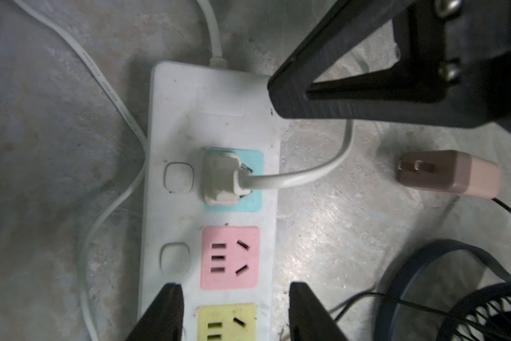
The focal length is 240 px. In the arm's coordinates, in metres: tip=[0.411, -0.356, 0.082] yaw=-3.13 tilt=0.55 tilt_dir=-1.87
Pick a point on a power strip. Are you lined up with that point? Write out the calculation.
Power strip: pixel (208, 248)
Spot straight below the gripper: (223, 257)
Error right in the picture ≈ -0.009 m
Error up in the picture ≈ 0.006 m
Picture right, in the arm's axes = (cos(yaw), sin(yaw)) = (cos(-3.13), sin(-3.13)) = (-1.000, -0.012)
Picture up, in the arm's axes = (-sin(yaw), cos(yaw)) = (0.012, -1.000)
Move = error right × picture right + error up × picture up = -0.009 × (-1.000, -0.012) + 0.006 × (0.012, -1.000) = (0.009, -0.006) m
New position = tip + move = (0.411, -0.356) + (0.009, -0.006) = (0.420, -0.362) m
Length of the move = √(0.009² + (-0.006)²) = 0.011 m
Lined up (within 0.02 m)? 0.011 < 0.02, so yes
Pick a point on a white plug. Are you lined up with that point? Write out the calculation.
White plug: pixel (224, 168)
Spot straight below the gripper: (223, 257)
Error right in the picture ≈ -0.001 m
Error up in the picture ≈ 0.048 m
Picture right, in the arm's axes = (cos(yaw), sin(yaw)) = (cos(-3.13), sin(-3.13)) = (-1.000, -0.012)
Picture up, in the arm's axes = (-sin(yaw), cos(yaw)) = (0.012, -1.000)
Move = error right × picture right + error up × picture up = -0.001 × (-1.000, -0.012) + 0.048 × (0.012, -1.000) = (0.002, -0.048) m
New position = tip + move = (0.411, -0.356) + (0.002, -0.048) = (0.413, -0.404) m
Length of the move = √(0.002² + (-0.048)²) = 0.048 m
Lined up (within 0.02 m)? 0.048 ≥ 0.02, so no
